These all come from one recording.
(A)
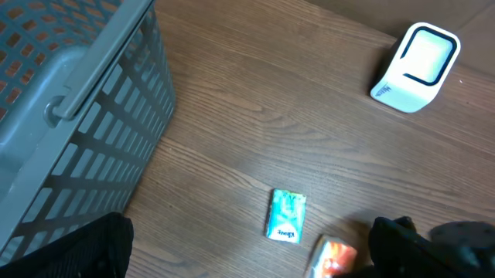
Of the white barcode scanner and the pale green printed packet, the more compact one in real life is the pale green printed packet.
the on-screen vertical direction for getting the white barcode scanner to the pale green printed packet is down
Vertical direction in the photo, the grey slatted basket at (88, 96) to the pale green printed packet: down.
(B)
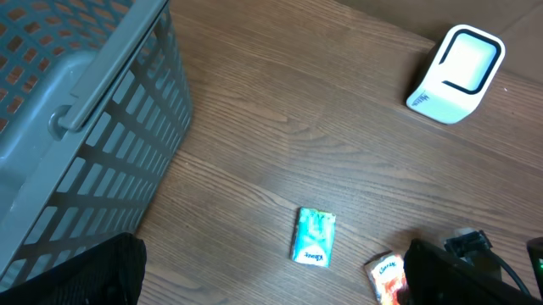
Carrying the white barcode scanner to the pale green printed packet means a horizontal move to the left in the frame.
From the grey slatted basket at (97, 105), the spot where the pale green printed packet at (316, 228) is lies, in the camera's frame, 16.5 cm right, 13.4 cm down and 22.5 cm forward.
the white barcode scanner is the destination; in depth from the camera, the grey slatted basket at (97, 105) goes farther
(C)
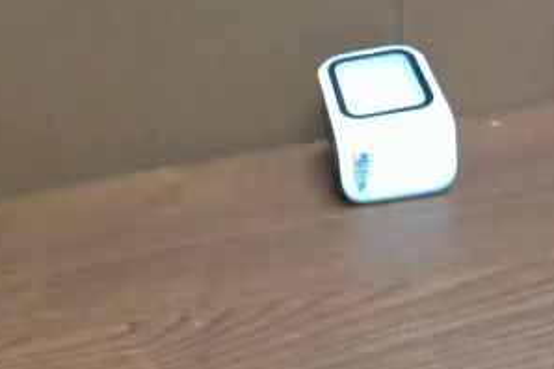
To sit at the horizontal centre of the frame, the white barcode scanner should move left.
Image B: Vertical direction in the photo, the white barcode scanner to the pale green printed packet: down.
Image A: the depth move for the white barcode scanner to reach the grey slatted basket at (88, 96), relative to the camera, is closer
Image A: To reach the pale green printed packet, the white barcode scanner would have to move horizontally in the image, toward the left.
